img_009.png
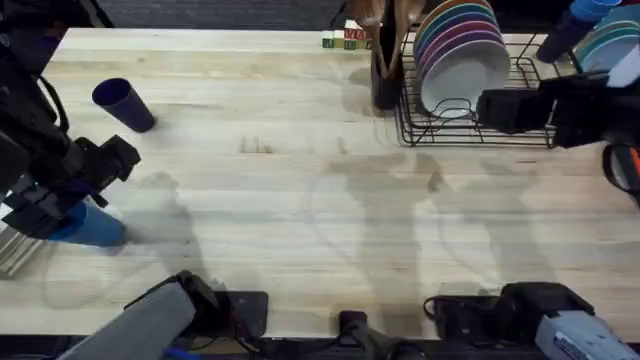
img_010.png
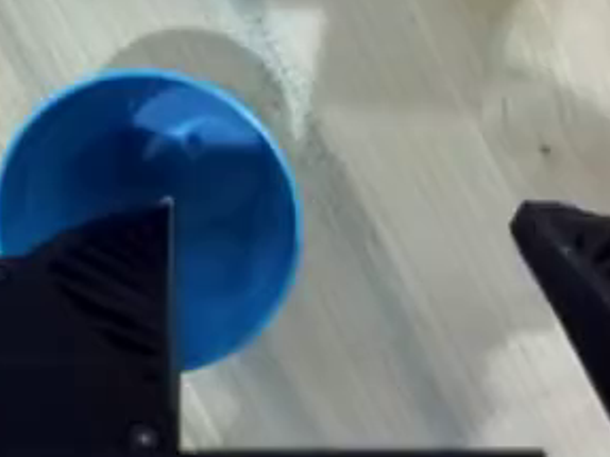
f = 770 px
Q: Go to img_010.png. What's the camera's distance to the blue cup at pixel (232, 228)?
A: 26 centimetres
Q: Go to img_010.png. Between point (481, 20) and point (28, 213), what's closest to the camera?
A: point (28, 213)
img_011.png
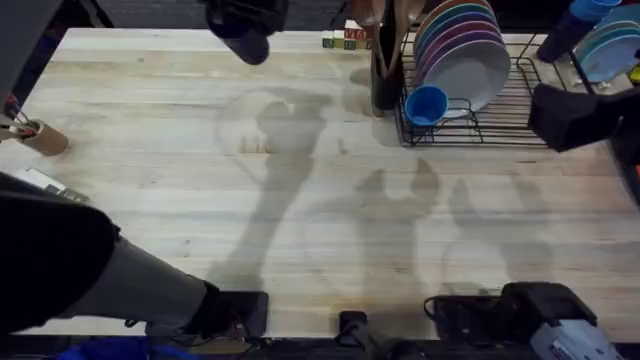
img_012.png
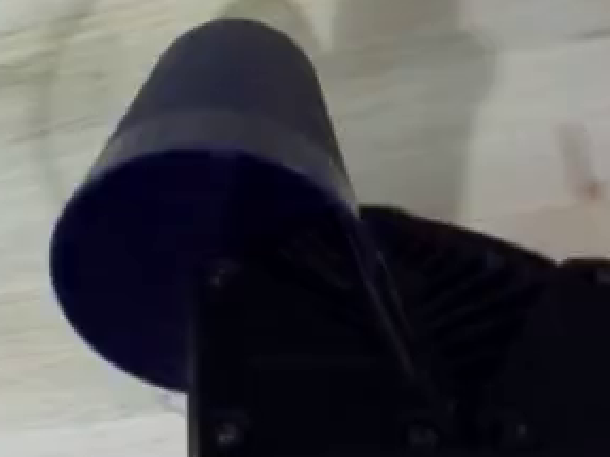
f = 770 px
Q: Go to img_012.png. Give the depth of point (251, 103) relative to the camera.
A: 19 centimetres
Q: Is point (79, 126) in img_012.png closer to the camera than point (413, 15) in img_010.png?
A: no
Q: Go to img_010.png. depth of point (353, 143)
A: 28 centimetres
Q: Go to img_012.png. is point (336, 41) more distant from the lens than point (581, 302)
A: yes
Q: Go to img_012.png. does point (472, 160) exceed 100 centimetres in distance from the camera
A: no
